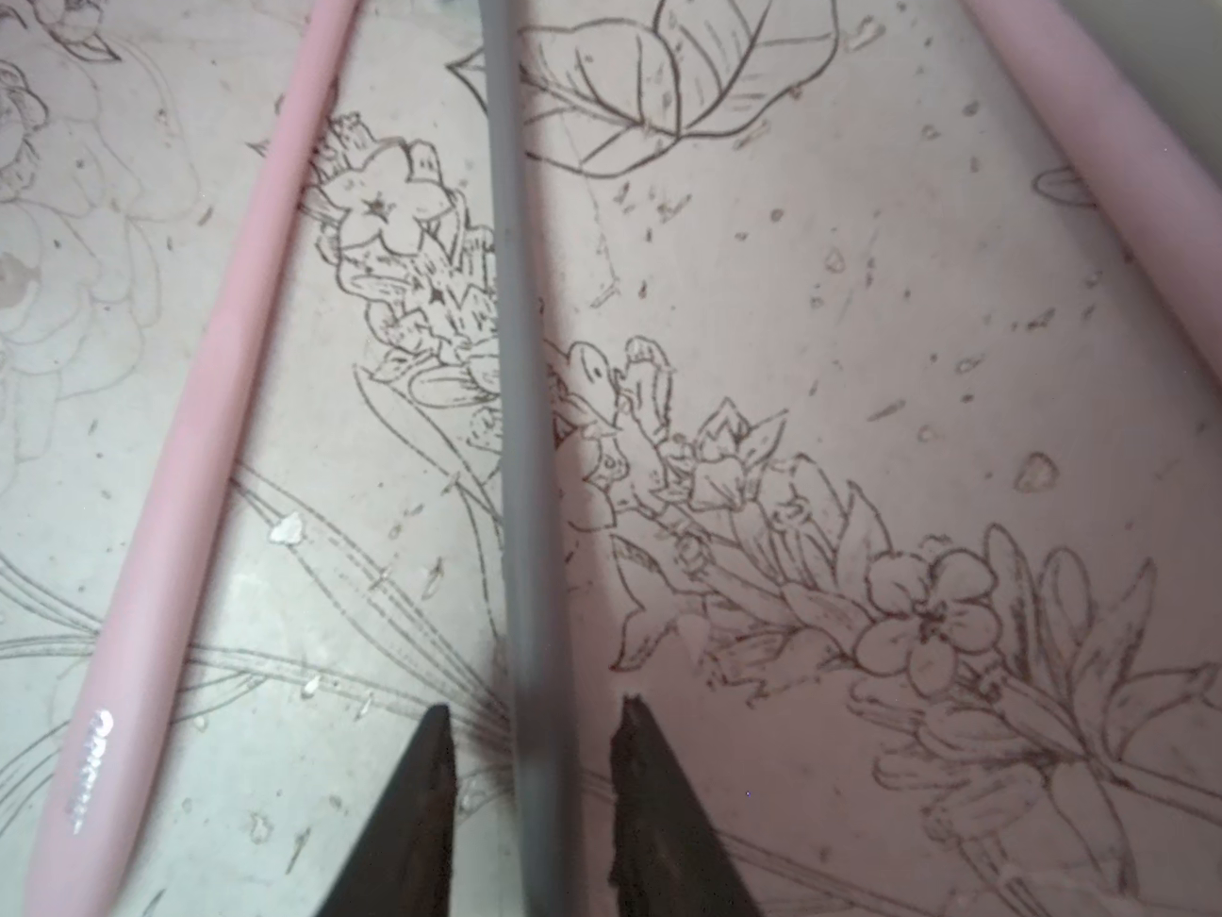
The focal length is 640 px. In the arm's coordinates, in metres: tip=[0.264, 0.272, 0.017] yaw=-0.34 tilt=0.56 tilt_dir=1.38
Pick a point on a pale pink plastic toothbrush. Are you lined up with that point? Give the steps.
Pale pink plastic toothbrush: at (1199, 247)
Going straight down, the gripper lands at: (538, 733)
Offset right in the picture ≈ 0.102 m
Offset up in the picture ≈ 0.070 m
Picture right, in the arm's axes = (cos(yaw), sin(yaw)) = (cos(-0.34), sin(-0.34)) = (0.943, -0.333)
Picture up, in the arm's axes = (-sin(yaw), cos(yaw)) = (0.333, 0.943)
Move = offset right × picture right + offset up × picture up = 0.102 × (0.943, -0.333) + 0.070 × (0.333, 0.943) = (0.119, 0.032) m
Target = tip + move = (0.264, 0.272) + (0.119, 0.032) = (0.383, 0.304) m
Length of the move = √(0.119² + 0.032²) = 0.123 m
Lined up (within 0.02 m)? 0.123 ≥ 0.02, so no
